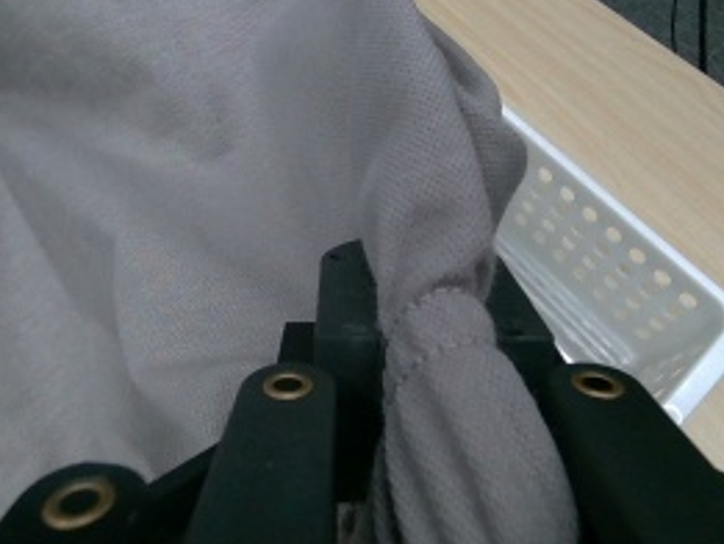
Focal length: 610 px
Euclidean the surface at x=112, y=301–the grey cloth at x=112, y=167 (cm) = 4
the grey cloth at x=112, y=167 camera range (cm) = 16
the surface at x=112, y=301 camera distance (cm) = 16
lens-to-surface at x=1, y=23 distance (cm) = 16
